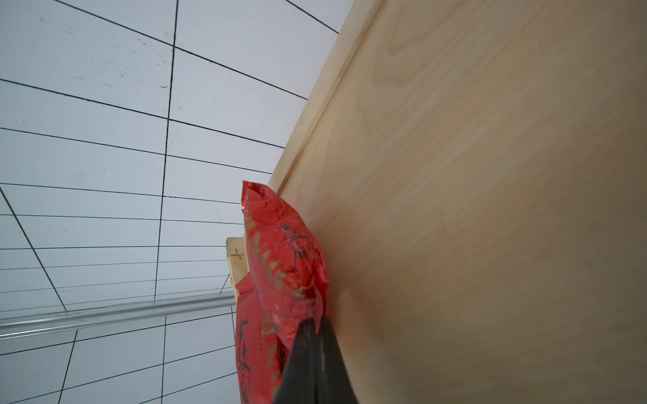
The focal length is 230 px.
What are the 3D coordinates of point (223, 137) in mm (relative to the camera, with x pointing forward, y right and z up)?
(309, -124, 82)

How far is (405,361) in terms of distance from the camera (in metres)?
0.082

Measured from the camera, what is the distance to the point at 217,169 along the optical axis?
34.3cm

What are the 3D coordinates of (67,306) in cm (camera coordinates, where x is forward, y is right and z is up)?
(48.3, -52.8, -20.9)

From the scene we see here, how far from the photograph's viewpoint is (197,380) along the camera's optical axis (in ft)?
1.795

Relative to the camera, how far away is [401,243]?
0.289 ft

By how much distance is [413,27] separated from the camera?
0.091 m

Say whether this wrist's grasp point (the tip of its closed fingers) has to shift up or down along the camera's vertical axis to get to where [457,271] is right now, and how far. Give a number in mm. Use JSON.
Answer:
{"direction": "up", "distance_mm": 30}

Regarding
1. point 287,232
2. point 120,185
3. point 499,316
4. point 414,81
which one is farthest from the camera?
point 120,185

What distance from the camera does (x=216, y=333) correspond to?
627mm

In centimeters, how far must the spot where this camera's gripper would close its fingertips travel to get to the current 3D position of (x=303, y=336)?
1.6

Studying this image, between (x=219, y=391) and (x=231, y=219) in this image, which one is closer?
(x=231, y=219)

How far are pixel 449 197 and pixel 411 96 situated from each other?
4.1 cm

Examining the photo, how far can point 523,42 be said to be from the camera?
6.1cm

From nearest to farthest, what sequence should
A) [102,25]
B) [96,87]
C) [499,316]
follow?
[499,316] < [102,25] < [96,87]

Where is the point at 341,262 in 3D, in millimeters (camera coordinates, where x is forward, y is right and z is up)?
(117, 14, -29)

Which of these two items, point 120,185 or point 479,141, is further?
point 120,185

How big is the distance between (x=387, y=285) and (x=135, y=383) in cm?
67.6

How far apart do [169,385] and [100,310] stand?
22.7 centimetres

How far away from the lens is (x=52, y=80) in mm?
210

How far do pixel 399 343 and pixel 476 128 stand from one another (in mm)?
75

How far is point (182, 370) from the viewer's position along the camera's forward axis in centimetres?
54.5

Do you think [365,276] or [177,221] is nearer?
[365,276]

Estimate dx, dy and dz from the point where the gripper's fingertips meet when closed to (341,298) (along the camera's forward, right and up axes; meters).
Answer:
(0.018, 0.013, 0.006)

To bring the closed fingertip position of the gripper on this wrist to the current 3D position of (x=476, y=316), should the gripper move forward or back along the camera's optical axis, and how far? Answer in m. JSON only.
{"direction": "back", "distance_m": 0.030}

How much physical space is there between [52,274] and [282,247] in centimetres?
54.6

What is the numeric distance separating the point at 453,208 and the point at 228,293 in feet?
2.370
